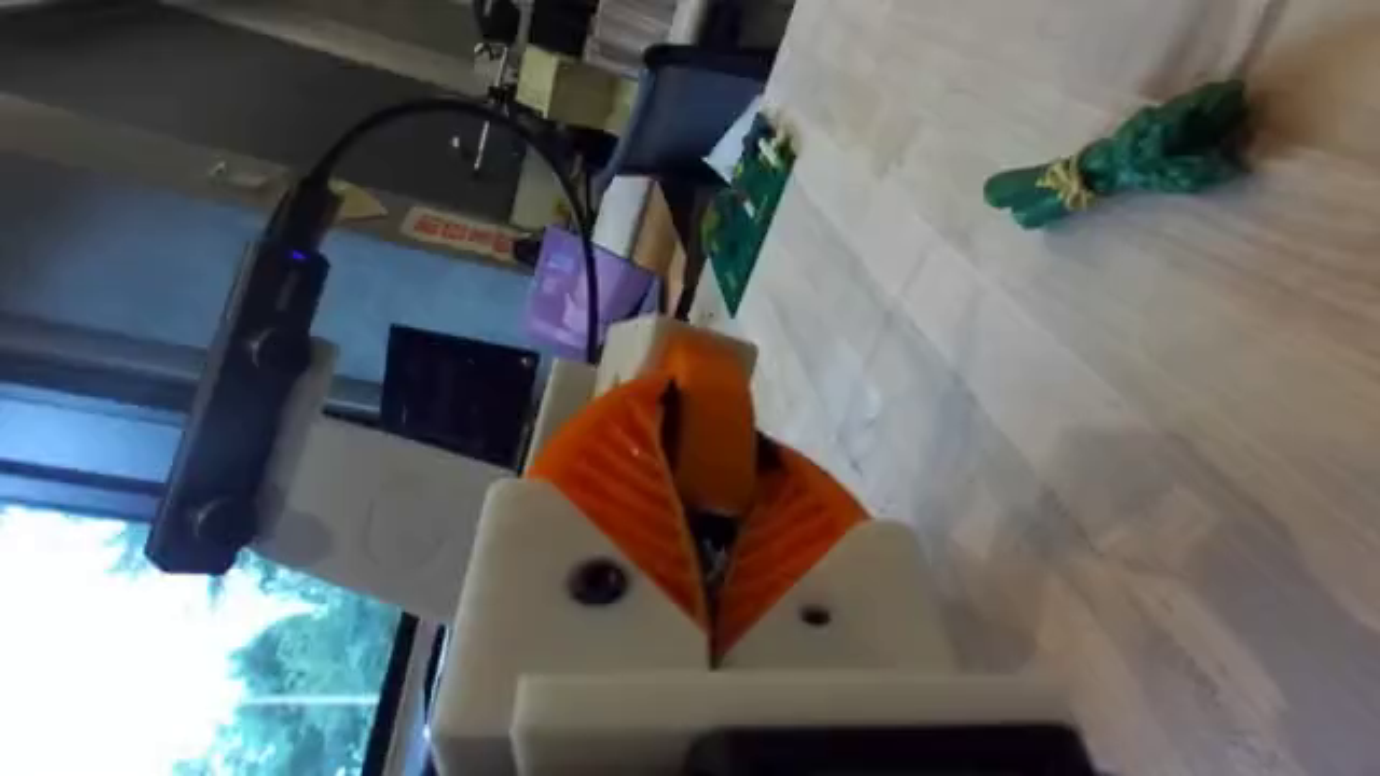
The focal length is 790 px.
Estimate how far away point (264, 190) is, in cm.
292.4
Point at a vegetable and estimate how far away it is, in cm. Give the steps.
Pixel: (1122, 158)
Edge pixels: (1007, 210), (1245, 122)
Span in the image = √((1245 - 1007)² + (210 - 122)²) = 254 px
Physical span ≈ 8.9 cm
Depth = focal length · physical span / span in the image = 790 · 8.9 / 254 = 27.7 cm
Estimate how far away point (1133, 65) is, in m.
0.31
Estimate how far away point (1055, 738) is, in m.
0.10
